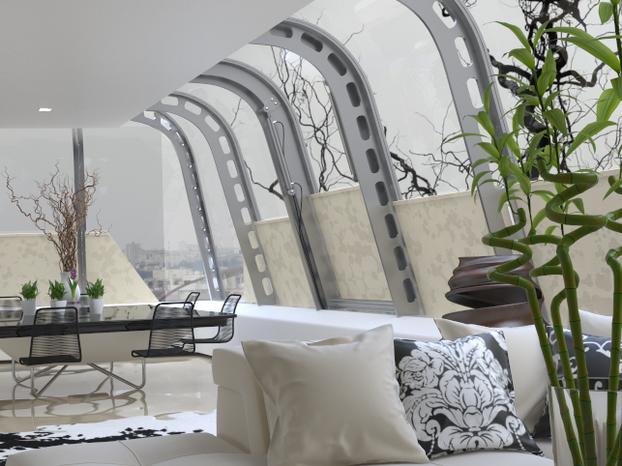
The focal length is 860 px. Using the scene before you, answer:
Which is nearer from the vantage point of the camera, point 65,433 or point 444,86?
point 65,433

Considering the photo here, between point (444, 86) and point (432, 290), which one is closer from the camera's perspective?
point (444, 86)

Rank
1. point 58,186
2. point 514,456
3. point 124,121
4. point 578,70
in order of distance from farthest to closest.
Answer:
point 58,186
point 124,121
point 578,70
point 514,456

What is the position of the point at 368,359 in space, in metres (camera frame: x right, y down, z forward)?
(0.21, 0.47, 3.20)

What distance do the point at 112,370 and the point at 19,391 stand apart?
4.40ft

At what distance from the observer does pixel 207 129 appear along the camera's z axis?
10.1 metres

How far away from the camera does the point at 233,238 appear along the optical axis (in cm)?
1120

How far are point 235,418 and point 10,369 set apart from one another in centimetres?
760

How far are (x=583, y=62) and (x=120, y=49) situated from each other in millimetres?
3361

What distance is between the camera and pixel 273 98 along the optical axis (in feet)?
28.6

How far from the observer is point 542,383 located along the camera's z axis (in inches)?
141

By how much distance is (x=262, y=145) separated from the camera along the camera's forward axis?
9615mm

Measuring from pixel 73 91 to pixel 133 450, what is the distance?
532cm

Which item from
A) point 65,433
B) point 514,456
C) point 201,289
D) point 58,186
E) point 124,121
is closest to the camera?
point 514,456

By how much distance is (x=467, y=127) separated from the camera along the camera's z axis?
608 cm

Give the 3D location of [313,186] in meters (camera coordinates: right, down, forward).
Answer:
(0.03, -0.48, 8.83)

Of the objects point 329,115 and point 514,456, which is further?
point 329,115

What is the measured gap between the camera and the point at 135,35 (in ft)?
20.3

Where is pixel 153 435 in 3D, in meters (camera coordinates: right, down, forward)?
(-1.13, 1.45, 6.04)

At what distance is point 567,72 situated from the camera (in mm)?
5518

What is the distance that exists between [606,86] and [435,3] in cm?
146

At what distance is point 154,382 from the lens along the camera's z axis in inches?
353

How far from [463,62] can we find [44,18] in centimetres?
297
